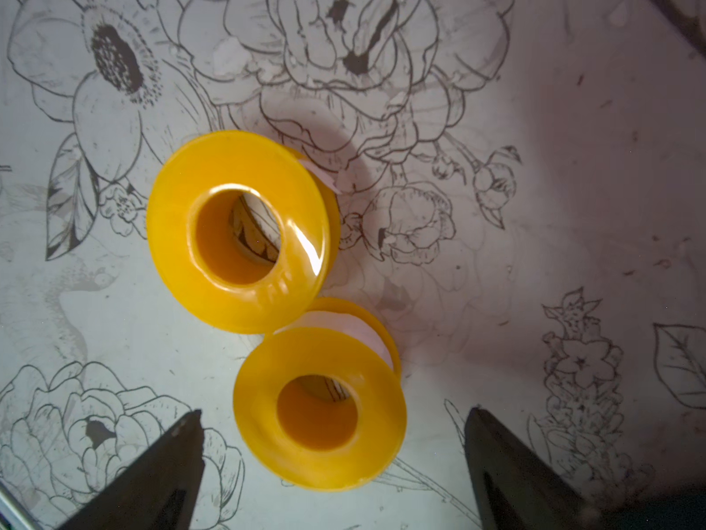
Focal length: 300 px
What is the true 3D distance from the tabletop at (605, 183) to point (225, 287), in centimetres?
12.9 centimetres.
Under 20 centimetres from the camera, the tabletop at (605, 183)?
Yep.
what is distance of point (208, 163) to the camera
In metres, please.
0.084 metres.
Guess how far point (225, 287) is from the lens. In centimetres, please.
9.4 centimetres.
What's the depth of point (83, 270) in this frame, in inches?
4.7 inches.
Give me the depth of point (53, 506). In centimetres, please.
15.1 centimetres.
